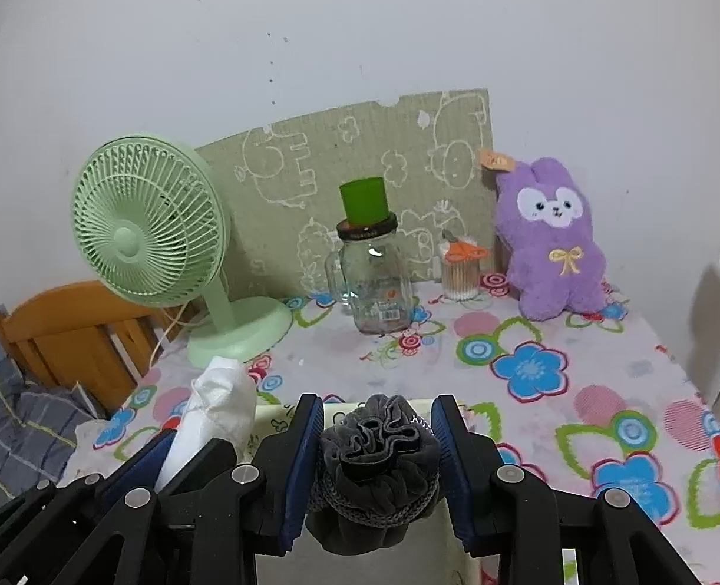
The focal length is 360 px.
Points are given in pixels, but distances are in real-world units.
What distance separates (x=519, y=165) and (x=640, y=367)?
31.1 cm

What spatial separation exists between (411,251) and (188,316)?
1.373ft

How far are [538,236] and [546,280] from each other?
0.06 metres

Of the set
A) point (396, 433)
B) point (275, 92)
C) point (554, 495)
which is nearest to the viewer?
point (554, 495)

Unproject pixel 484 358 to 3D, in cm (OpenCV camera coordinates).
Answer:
(13.4, 7.0, 37.0)

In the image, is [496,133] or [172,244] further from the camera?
[496,133]

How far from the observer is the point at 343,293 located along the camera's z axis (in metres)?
0.58

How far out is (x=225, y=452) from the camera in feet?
0.39

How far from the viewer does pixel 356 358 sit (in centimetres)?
42.3

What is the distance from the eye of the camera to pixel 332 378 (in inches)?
15.73

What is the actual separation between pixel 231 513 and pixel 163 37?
658 mm

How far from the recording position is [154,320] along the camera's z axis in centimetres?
67.6

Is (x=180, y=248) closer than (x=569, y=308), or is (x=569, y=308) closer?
(x=180, y=248)

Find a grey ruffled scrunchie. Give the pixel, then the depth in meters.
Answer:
[377,470], 0.089 meters

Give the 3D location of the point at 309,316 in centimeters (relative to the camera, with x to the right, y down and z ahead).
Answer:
(-7.5, 3.6, 54.0)

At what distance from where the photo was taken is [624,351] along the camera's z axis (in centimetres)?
31.9

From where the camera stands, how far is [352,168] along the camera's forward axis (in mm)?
507

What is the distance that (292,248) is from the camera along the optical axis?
57.6cm
